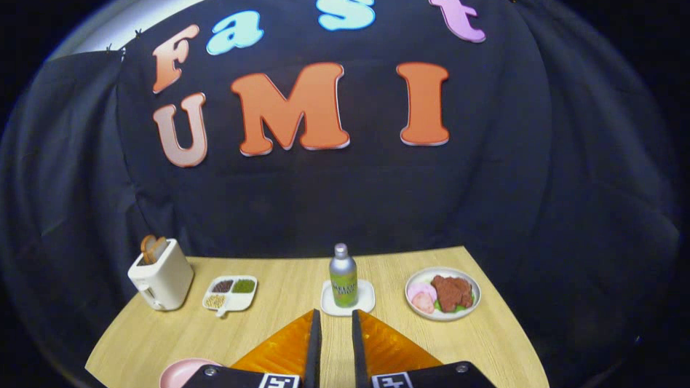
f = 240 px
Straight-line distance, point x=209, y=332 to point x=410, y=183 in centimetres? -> 75
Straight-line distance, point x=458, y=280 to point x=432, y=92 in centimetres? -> 61
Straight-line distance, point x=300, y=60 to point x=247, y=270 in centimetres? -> 78
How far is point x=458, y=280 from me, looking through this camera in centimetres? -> 52
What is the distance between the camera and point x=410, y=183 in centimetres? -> 73
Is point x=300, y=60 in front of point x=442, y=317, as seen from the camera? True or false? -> False.
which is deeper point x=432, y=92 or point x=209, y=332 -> point x=432, y=92
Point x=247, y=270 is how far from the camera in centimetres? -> 70
